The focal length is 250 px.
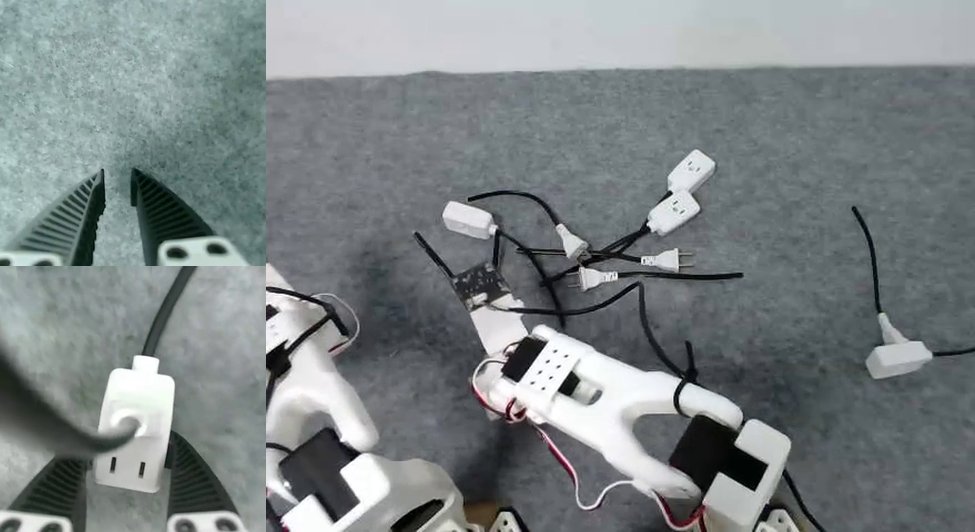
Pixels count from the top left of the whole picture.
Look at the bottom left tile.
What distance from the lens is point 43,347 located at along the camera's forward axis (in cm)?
14.6

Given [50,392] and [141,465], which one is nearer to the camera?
[141,465]

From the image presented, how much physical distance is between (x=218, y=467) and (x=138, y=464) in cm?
5.3

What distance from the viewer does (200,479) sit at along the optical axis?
94mm

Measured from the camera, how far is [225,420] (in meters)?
0.130

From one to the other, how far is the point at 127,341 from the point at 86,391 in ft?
0.122

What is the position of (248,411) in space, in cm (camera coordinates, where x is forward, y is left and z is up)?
(12.9, -5.9, -0.6)

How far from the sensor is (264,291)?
117 millimetres

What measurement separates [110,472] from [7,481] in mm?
86

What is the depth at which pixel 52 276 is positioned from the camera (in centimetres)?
14.1

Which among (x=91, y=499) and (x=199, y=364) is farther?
(x=91, y=499)

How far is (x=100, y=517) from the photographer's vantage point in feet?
0.505

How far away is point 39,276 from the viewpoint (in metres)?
0.143

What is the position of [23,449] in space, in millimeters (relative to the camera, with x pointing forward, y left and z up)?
(153, 66, -31)

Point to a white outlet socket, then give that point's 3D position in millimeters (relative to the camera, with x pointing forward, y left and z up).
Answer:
[128,460], at (109, 2, -27)

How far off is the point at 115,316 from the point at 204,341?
0.050m

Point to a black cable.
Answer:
[41,421]

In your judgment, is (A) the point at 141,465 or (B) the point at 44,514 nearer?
(B) the point at 44,514

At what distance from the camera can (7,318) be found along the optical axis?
0.484 ft
